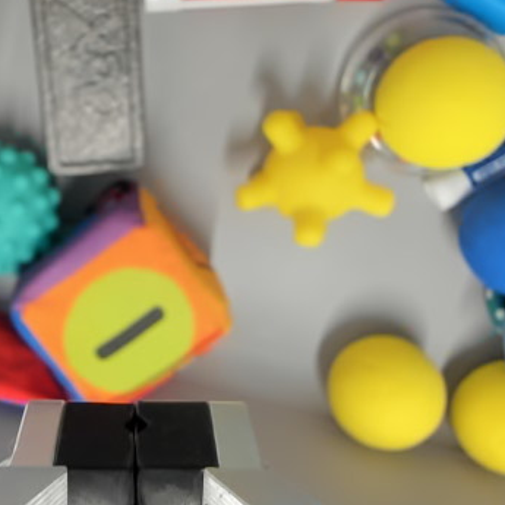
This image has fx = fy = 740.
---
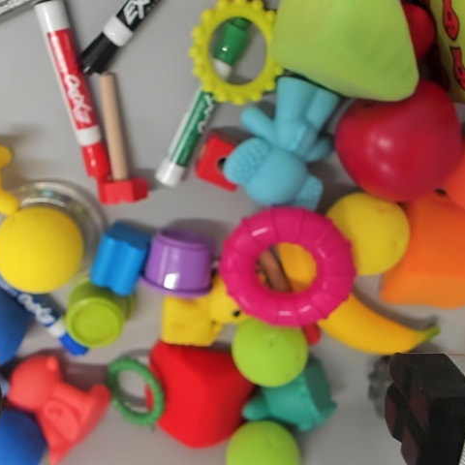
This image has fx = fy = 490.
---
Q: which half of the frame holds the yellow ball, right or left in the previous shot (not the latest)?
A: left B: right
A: B: right
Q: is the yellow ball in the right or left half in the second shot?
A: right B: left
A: B: left
